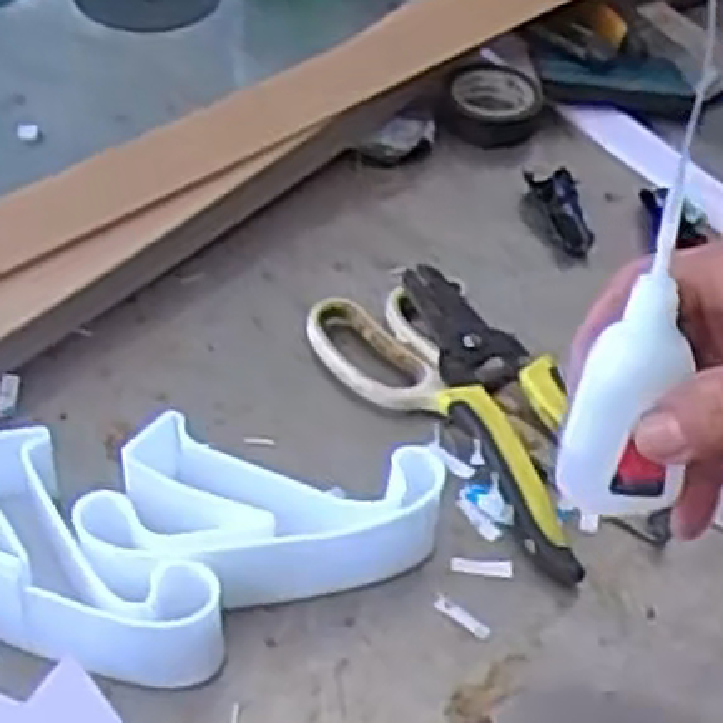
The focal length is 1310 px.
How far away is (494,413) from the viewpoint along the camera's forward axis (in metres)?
0.572

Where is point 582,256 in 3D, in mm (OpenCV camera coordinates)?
(116, -55, 684)

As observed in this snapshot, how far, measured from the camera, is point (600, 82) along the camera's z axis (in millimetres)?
777

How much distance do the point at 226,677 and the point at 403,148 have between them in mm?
336

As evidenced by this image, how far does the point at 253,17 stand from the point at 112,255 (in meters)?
0.266

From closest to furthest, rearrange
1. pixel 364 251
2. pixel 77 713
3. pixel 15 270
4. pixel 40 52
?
pixel 77 713
pixel 15 270
pixel 364 251
pixel 40 52

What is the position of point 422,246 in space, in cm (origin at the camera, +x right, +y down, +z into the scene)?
(3.2, -6.0, 67.8)

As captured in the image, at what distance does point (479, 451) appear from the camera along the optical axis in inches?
22.42

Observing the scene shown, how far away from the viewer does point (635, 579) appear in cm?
53.8

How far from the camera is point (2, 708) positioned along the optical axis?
0.451 meters

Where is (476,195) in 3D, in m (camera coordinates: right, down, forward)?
(0.063, -0.091, 0.716)

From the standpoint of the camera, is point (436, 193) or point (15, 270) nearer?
point (15, 270)

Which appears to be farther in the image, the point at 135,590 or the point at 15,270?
the point at 15,270

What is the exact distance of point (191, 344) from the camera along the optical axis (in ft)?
2.013

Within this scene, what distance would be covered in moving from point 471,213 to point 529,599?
25.1cm

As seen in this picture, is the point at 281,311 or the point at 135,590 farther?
the point at 281,311

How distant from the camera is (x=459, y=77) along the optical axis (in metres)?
0.759

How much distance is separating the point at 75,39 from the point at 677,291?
488 millimetres

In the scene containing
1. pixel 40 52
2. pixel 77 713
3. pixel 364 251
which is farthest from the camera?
pixel 40 52

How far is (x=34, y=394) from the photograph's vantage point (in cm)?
59.7

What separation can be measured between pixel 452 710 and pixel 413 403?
150 millimetres

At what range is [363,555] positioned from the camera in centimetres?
50.6

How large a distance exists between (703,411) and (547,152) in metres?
0.366
